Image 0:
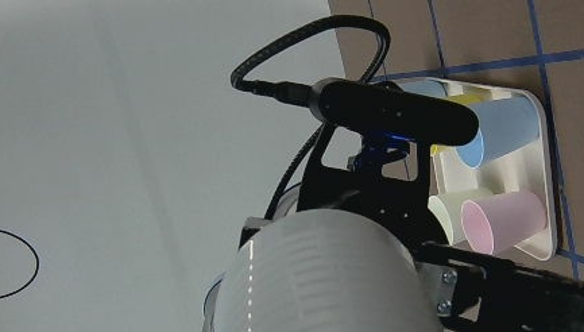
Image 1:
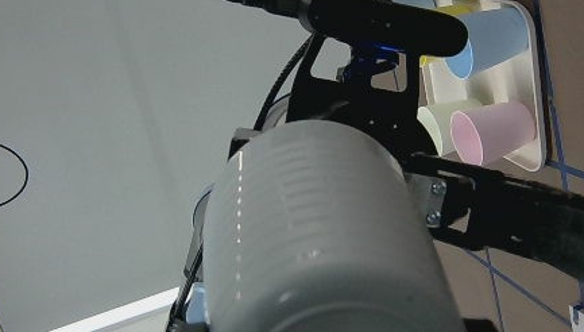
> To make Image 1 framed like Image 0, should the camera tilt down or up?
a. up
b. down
a
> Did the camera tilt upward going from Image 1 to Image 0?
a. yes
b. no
a
